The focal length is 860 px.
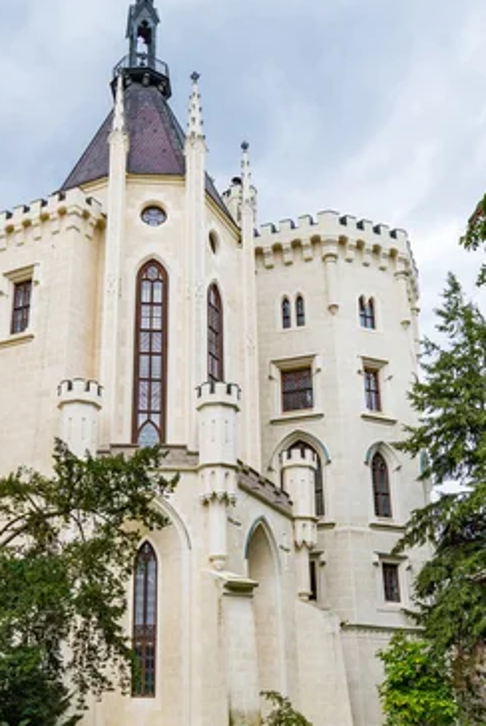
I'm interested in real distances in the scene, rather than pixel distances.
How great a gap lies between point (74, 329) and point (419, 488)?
50.8 feet

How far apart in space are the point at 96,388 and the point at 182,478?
3.98m

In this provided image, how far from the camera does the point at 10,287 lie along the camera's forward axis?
33.0 metres

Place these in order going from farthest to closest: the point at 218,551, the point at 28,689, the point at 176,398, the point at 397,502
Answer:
the point at 397,502 > the point at 176,398 > the point at 218,551 > the point at 28,689

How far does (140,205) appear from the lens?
31797 millimetres

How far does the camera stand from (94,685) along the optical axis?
723 inches

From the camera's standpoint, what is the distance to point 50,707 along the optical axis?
661 inches

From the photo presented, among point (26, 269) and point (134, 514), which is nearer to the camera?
point (134, 514)

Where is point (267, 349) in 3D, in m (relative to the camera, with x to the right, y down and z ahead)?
(1.07, -0.60, 37.68)

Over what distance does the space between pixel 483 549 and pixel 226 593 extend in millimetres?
8532

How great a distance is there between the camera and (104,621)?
669 inches

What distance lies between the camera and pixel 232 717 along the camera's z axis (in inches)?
889

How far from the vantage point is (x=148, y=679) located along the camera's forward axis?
23.6 m

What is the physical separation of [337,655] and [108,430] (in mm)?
10657

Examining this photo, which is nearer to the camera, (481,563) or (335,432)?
(481,563)

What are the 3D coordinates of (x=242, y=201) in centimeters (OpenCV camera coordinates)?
(-7, -661, 3548)

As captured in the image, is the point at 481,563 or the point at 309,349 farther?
the point at 309,349

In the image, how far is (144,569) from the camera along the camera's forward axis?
24801 mm

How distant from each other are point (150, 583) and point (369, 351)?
53.6ft

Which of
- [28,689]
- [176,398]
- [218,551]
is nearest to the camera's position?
[28,689]

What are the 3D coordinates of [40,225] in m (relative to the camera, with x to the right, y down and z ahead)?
(-7.73, -5.25, 32.46)

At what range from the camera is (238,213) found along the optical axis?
36.4 metres

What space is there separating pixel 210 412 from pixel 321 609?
869 cm
